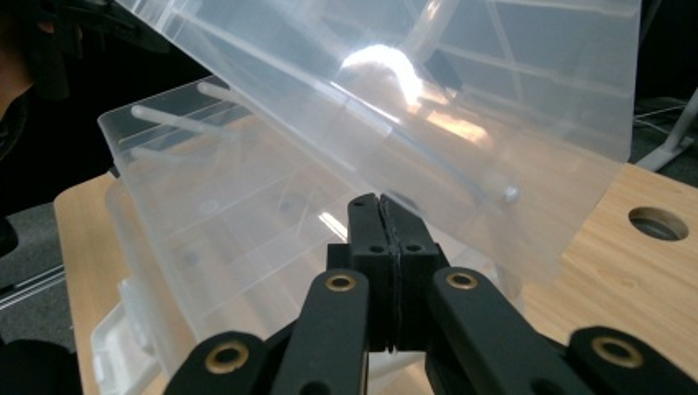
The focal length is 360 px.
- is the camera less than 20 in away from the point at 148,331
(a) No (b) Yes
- b
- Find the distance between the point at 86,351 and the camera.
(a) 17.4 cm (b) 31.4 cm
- b
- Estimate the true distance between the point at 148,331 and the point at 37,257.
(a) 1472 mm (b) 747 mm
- a
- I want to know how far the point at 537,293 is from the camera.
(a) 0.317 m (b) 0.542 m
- a
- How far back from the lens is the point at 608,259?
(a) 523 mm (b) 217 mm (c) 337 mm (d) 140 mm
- c
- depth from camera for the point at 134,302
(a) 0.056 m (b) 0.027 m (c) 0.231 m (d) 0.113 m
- c
